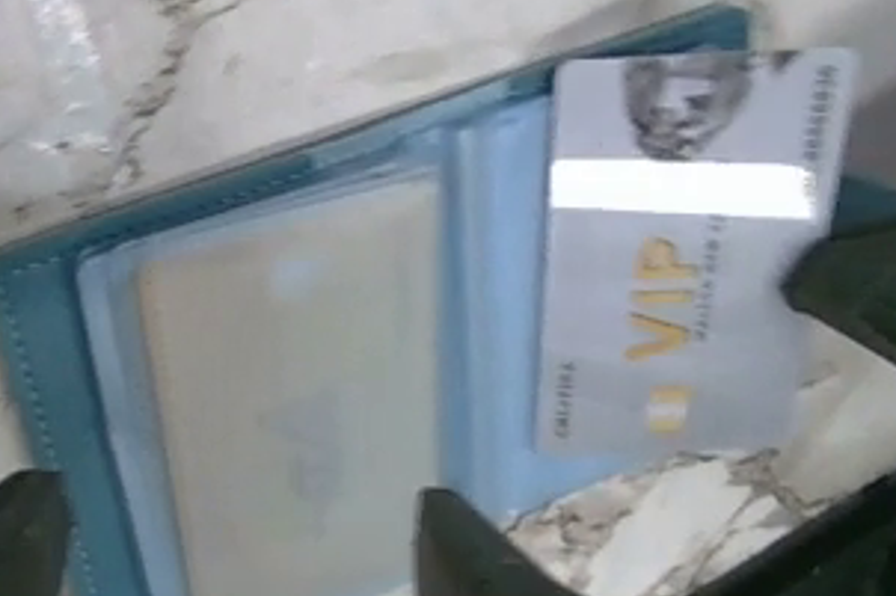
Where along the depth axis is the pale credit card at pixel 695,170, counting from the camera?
21.8 cm
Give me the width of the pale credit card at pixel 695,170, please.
4.9 cm
